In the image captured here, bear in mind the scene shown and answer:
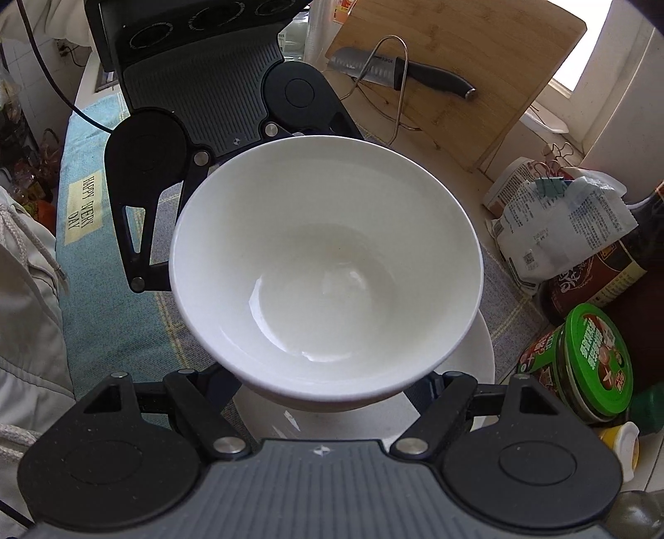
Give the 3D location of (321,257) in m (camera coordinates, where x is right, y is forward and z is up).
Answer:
(0.000, 0.138, 0.012)

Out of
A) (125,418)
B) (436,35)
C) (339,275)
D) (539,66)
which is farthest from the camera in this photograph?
(436,35)

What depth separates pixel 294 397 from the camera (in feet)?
0.240

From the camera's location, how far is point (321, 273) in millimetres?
136

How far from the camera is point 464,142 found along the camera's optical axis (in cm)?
29.0

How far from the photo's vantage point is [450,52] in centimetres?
27.0

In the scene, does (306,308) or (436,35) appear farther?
(436,35)

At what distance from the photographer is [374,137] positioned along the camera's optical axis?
38.9 centimetres

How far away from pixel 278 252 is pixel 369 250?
41 mm

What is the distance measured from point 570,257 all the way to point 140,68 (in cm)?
34.4

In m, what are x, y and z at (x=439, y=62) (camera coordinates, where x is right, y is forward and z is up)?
(0.144, 0.286, 0.271)

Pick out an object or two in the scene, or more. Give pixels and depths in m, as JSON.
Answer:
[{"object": "wooden cutting board", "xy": [477, 62], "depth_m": 0.249}]

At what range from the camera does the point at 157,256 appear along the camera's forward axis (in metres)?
0.252

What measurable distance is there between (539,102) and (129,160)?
525 mm

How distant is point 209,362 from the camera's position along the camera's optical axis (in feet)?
0.703

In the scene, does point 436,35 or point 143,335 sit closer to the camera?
point 143,335

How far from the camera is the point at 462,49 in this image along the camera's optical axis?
25.7cm

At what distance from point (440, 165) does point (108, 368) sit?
44.5 cm
